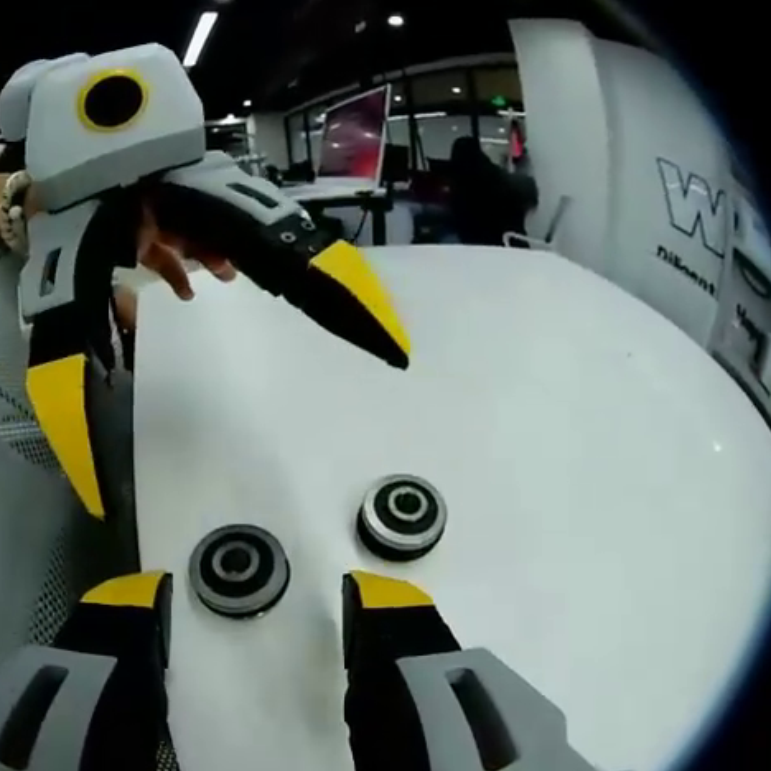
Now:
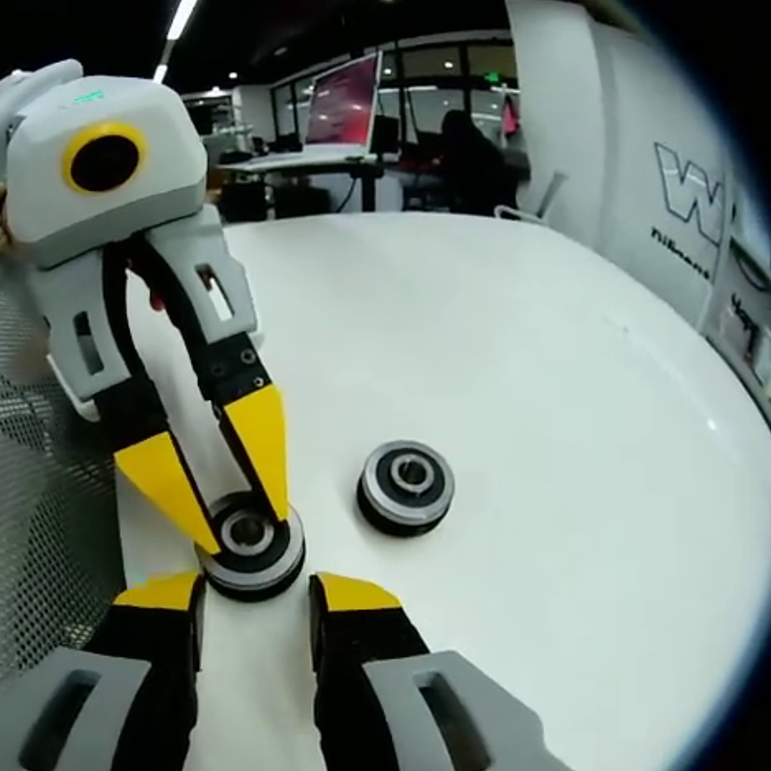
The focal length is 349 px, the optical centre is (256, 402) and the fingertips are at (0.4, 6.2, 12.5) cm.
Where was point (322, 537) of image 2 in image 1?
[323, 561]
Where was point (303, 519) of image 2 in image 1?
[305, 543]
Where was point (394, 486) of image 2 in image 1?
[390, 516]
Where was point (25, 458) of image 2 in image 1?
[42, 480]
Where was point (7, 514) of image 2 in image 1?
[29, 536]
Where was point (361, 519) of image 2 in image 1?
[360, 545]
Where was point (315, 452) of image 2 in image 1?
[319, 483]
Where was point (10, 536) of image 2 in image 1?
[32, 556]
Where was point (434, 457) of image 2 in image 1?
[428, 488]
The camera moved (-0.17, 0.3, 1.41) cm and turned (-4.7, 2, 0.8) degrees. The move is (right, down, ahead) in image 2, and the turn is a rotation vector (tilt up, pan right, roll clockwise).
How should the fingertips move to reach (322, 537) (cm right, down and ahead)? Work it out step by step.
In image 1: (323, 561)
Lens distortion: too large to triangulate
Depth: about 13.9 cm
Right of the camera: about 2.8 cm
Down from the camera: about 5.8 cm
Offset = (right, down, depth) - fingertips = (2.8, 5.8, 13.9) - (0.4, 6.2, 12.5) = (2.4, -0.4, 1.4) cm
Would the fingertips close on that exact spot? maybe
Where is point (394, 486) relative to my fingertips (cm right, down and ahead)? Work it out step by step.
In image 1: (390, 516)
Lens distortion: too large to triangulate
Depth: about 13.1 cm
Right of the camera: about 5.6 cm
Down from the camera: about 3.4 cm
Offset = (right, down, depth) - fingertips = (5.6, 3.4, 13.1) - (0.4, 6.2, 12.5) = (5.2, -2.8, 0.6) cm
Would the fingertips close on that exact spot? no
